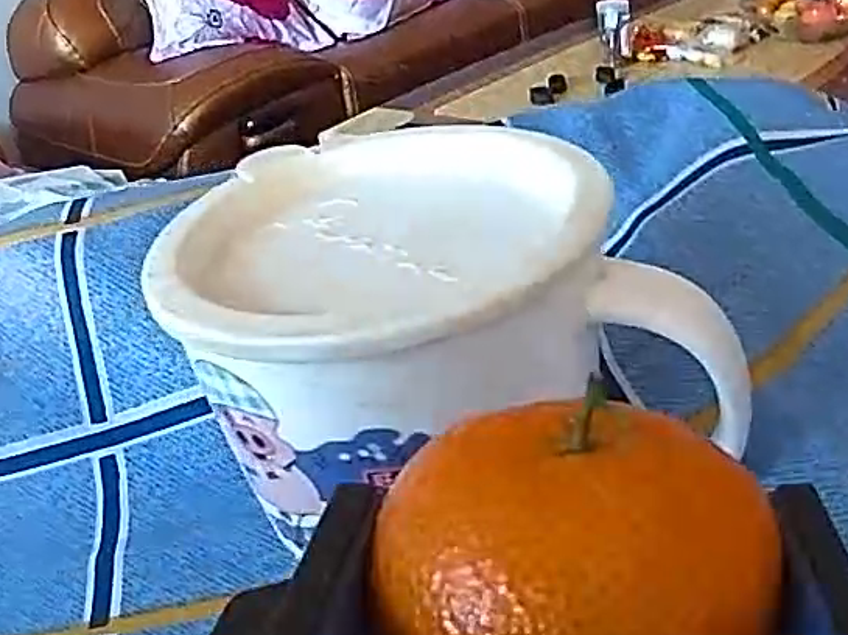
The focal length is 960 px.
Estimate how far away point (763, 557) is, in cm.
9.8
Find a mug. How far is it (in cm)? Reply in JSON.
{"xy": [353, 294], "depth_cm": 17.2}
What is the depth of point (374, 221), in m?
0.20
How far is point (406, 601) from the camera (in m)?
0.10
